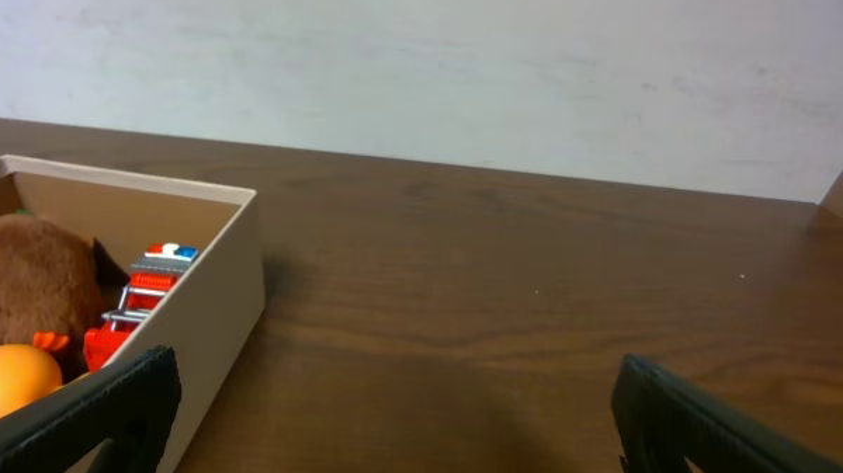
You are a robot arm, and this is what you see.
1. Side offset from my fingertips to the yellow ball located at 10,375 (m)? Round it.
0.18 left
2. What's the approach-axis offset to the yellow ball located at 10,375 from the fingertips (m)? Round it.
0.09
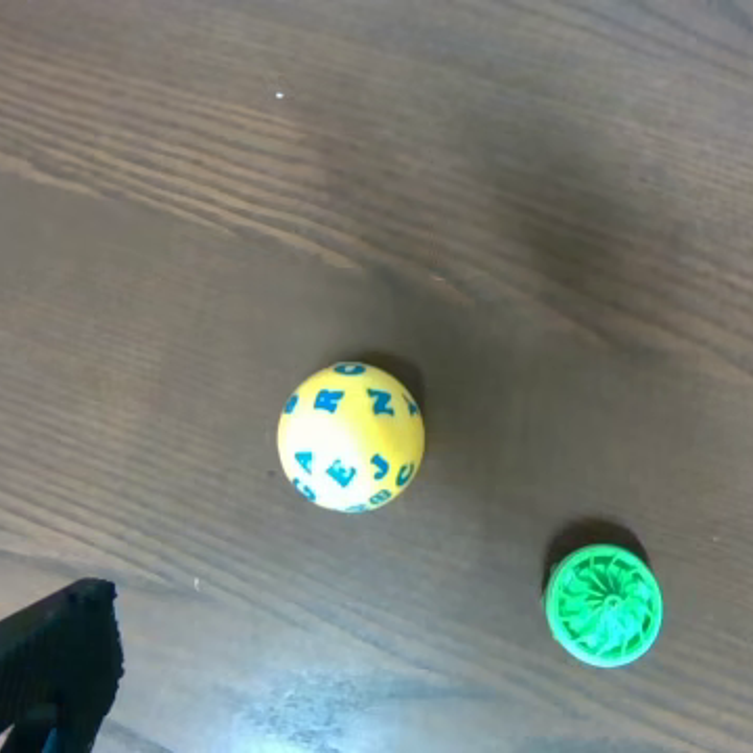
3. Side offset from my fingertips to the yellow ball located at 352,421 (m)? Round it.
0.03 left
4. What's the approach-axis offset to the yellow ball located at 352,421 from the fingertips (m)? Round it.
0.17
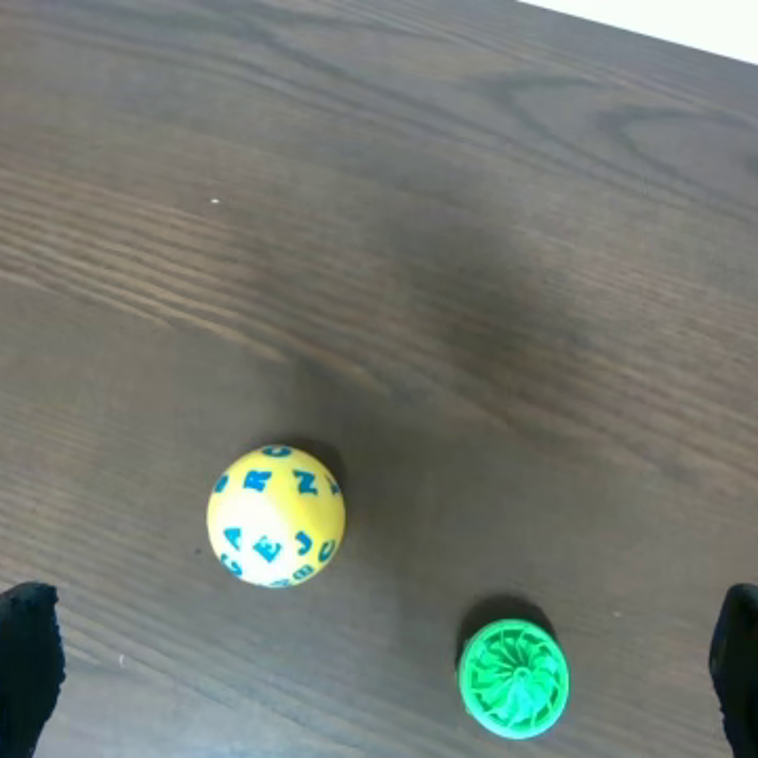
5. Side offset from my fingertips to the yellow ball located at 276,504 (m)? Round it.
0.04 left
6. What's the approach-axis offset to the yellow ball located at 276,504 from the fingertips (m)? Round it.
0.18
